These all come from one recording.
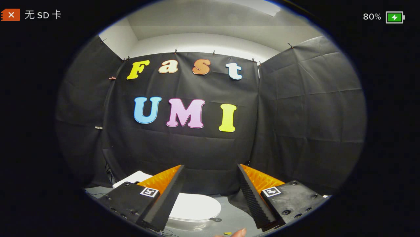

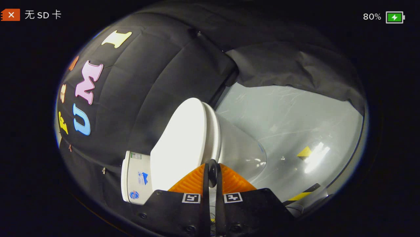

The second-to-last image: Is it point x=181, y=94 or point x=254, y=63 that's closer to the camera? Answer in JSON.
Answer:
{"estimate": "point x=181, y=94"}
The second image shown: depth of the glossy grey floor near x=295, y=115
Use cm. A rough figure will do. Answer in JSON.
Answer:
{"estimate_cm": 31}
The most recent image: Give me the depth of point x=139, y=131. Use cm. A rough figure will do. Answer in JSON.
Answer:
{"estimate_cm": 51}
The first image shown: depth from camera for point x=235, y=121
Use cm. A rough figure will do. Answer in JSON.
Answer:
{"estimate_cm": 109}
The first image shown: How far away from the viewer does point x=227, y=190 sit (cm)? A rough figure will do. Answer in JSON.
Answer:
{"estimate_cm": 105}
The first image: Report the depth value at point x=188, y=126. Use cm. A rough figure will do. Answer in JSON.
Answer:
{"estimate_cm": 102}
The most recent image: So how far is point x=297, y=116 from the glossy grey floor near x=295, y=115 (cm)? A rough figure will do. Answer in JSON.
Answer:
{"estimate_cm": 1}
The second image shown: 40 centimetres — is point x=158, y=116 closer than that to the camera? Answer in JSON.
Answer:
{"estimate": false}
